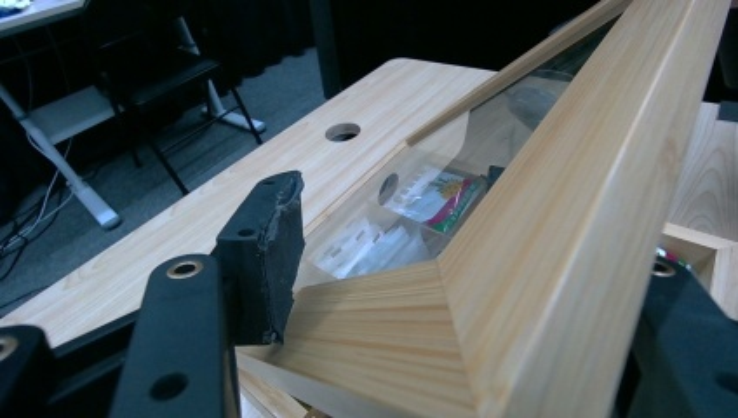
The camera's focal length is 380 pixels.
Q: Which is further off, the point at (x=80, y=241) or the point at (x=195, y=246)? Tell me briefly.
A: My answer is the point at (x=80, y=241).
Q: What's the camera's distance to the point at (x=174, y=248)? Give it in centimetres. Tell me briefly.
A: It's 39.3 cm away.
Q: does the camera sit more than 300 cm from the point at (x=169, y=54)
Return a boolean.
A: False
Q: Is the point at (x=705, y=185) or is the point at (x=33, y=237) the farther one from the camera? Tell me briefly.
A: The point at (x=33, y=237) sits farther back.
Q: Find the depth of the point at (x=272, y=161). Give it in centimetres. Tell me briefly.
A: Somewhere near 49.3 cm.
